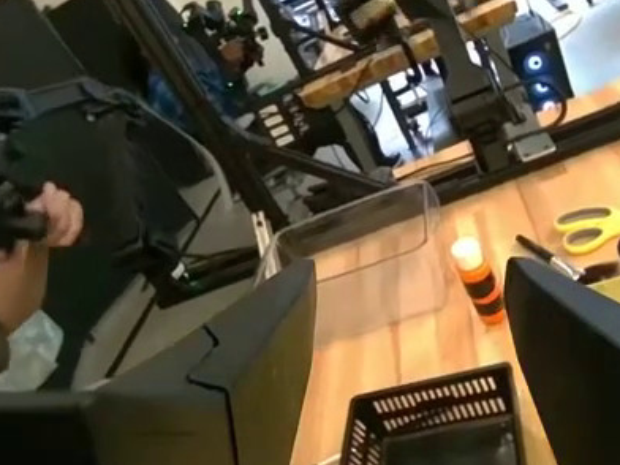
As viewed by the camera, the paint bottle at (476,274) sits, relative to the gripper fingers, on the right.
The small black basket at (434,429) is the target; the vertical direction the paint bottle needs to travel in the image is down.
In image coordinates, the gripper lies on the following side of the small black basket at (434,429): left.
